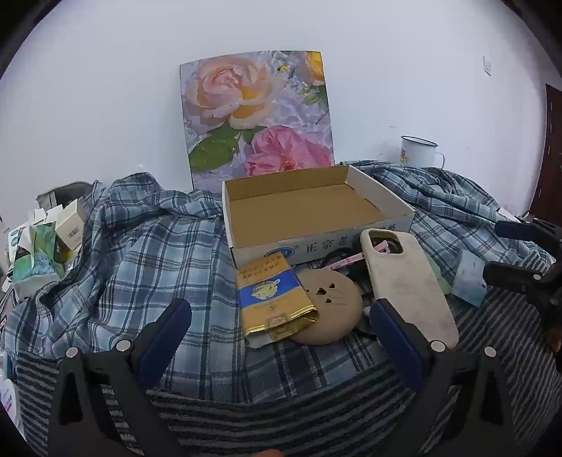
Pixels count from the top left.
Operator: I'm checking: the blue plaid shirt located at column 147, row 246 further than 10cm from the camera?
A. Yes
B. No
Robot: A
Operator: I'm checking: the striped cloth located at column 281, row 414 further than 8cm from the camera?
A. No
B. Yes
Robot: B
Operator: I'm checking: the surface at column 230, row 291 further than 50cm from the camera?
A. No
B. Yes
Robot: A
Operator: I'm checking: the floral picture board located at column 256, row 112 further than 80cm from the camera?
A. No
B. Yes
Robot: A
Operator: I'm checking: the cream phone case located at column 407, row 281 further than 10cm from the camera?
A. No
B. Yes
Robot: B
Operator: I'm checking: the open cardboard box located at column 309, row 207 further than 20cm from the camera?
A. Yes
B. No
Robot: A
